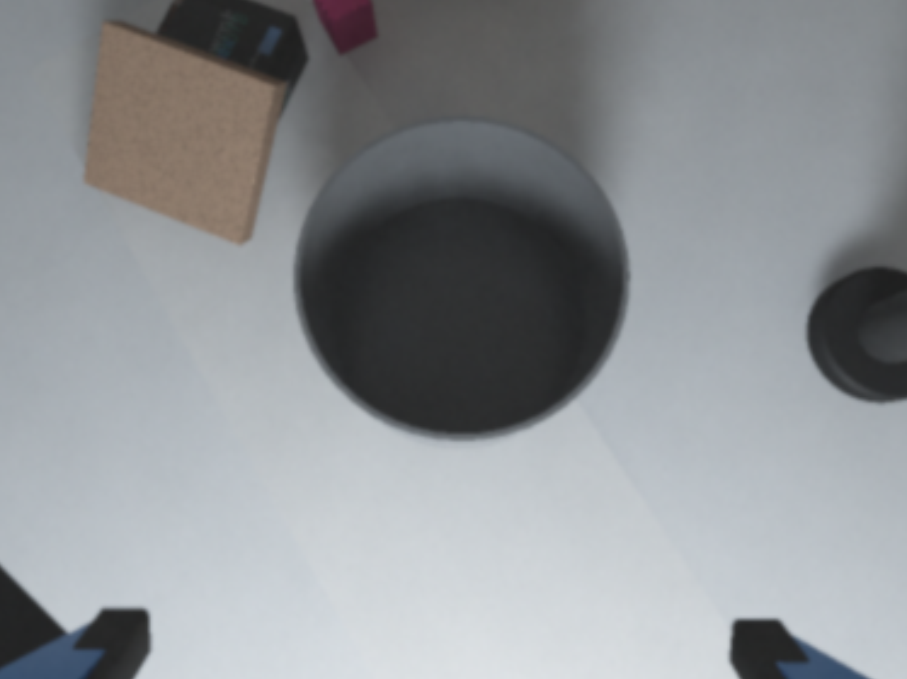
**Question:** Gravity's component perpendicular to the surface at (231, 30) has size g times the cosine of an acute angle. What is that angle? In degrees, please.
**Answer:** 0

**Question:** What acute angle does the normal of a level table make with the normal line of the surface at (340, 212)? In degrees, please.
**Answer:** 90

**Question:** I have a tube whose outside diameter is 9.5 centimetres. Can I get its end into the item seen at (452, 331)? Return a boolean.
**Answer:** true

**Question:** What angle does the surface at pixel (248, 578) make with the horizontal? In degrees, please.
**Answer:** 0

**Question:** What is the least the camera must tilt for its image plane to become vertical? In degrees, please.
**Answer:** 80

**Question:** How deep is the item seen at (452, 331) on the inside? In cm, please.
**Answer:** 11.9

